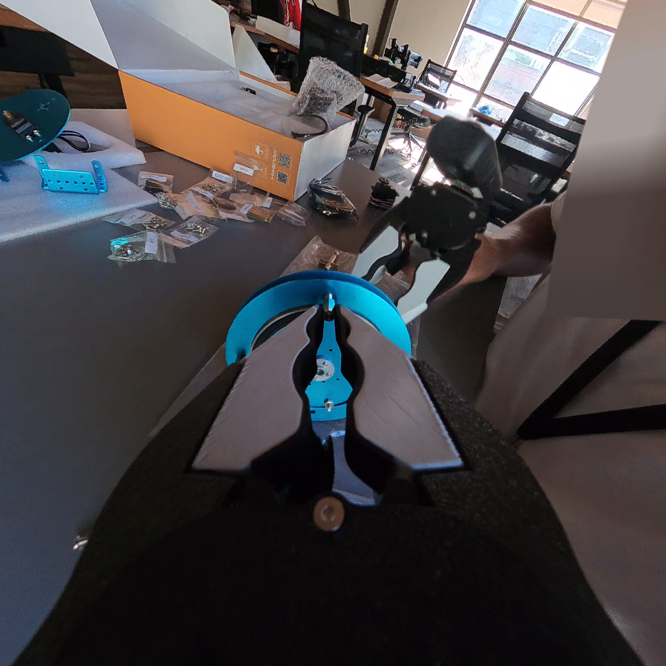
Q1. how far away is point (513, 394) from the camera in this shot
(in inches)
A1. 13 inches

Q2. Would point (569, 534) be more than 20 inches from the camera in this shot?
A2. no

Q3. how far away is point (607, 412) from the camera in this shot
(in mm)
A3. 222 millimetres

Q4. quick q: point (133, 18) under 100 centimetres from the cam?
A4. yes

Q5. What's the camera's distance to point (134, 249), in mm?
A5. 288 millimetres

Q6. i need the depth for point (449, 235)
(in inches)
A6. 10 inches

